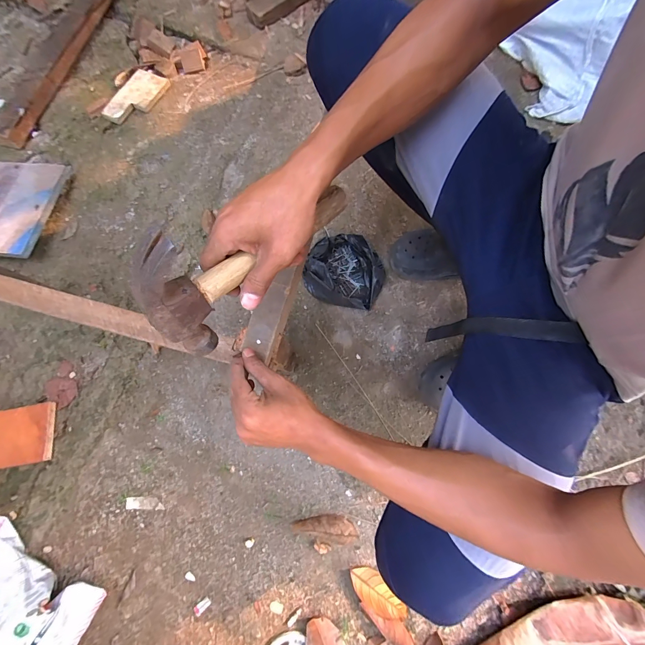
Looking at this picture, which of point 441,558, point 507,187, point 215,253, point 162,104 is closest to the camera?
point 215,253

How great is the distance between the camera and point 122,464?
63.3 cm

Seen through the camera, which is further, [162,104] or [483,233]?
[162,104]

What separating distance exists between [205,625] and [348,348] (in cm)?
57.5

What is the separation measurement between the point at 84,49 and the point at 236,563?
1.329 meters

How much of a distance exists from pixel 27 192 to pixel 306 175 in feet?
2.698

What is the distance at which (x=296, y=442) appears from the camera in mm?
337

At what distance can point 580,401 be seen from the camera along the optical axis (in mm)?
372

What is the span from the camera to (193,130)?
811 mm

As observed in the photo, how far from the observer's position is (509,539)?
0.882 feet

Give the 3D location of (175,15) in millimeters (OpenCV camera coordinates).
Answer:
(-428, -892, 905)

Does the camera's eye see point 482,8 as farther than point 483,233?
No

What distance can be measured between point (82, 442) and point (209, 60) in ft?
3.397

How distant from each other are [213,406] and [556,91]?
1.167 meters

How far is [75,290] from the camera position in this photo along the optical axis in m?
0.703

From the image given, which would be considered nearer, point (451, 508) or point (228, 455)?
point (451, 508)

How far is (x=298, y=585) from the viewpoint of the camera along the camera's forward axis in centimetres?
58.7

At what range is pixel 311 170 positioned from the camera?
0.254 metres

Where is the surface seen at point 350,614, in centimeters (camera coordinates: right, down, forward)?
(5.2, 53.7, 57.4)

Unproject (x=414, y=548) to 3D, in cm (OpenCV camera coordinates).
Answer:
(9.9, 24.2, 33.5)

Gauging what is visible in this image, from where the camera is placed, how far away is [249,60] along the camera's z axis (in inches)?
34.46

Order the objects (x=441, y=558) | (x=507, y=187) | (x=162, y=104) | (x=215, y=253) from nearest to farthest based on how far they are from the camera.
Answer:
(x=215, y=253) < (x=441, y=558) < (x=507, y=187) < (x=162, y=104)

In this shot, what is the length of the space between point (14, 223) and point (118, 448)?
1.807ft
